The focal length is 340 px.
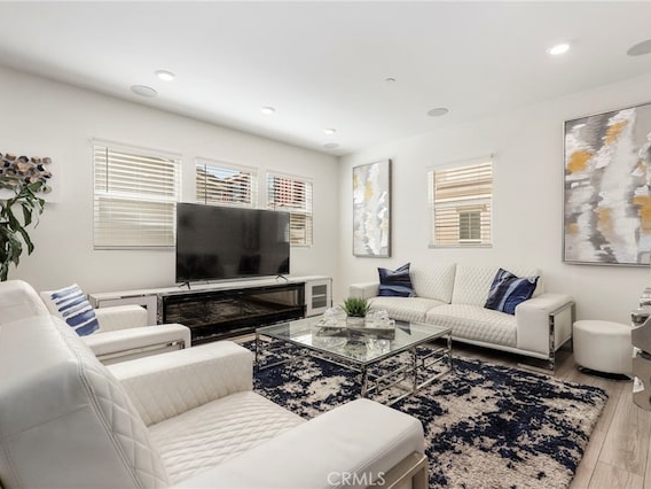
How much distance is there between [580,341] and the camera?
2798 mm

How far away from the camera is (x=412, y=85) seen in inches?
127

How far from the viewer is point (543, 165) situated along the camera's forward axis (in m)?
3.58

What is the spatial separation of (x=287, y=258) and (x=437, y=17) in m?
3.32

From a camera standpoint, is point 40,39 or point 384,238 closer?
point 40,39

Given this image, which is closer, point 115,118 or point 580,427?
point 580,427

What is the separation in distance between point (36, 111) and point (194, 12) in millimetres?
2034

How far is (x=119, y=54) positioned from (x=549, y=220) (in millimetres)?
4309

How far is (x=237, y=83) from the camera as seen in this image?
3.23 metres

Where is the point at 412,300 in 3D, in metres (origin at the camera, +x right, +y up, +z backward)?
(1.03, -0.66, -4.00)

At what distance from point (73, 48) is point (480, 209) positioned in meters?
4.28

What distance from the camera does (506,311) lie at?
3.30 metres

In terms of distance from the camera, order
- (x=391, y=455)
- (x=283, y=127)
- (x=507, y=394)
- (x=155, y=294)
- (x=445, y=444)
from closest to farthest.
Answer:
(x=391, y=455) < (x=445, y=444) < (x=507, y=394) < (x=155, y=294) < (x=283, y=127)

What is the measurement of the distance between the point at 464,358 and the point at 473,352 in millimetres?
294

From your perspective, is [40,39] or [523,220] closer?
[40,39]

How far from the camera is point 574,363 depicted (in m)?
3.00

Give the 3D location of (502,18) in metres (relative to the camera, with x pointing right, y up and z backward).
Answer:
(1.20, 1.53, -2.26)

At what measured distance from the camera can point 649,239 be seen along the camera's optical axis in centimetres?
288

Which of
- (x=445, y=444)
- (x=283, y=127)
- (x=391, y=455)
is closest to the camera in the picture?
(x=391, y=455)

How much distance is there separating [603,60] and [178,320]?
461 centimetres

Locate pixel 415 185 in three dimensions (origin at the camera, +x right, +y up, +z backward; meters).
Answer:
(1.27, 0.83, -4.73)

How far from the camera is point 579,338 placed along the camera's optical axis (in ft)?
9.22

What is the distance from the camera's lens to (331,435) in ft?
2.73
